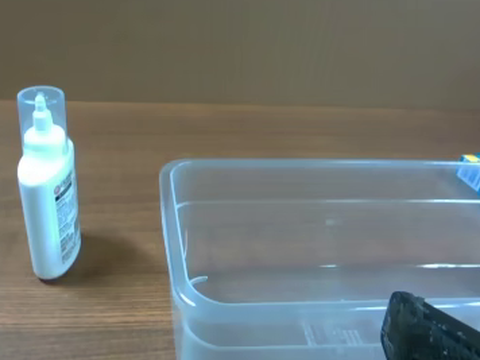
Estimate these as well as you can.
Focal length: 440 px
the small white bottle located at (47, 204) estimated length = 0.141 meters.
grip width for the small white bottle located at (47, 204) = 0.038 meters.
